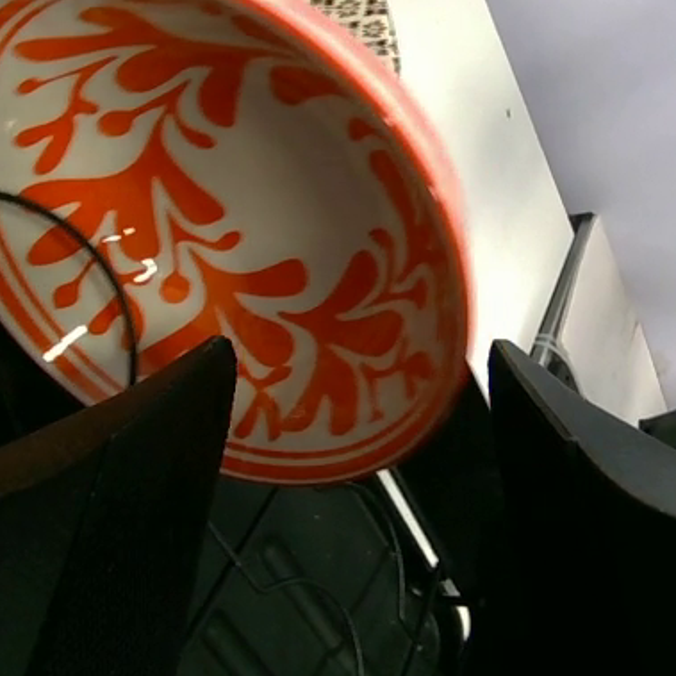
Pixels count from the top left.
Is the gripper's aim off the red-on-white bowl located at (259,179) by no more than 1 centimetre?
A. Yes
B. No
B.
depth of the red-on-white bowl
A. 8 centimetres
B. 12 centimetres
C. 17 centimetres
C.
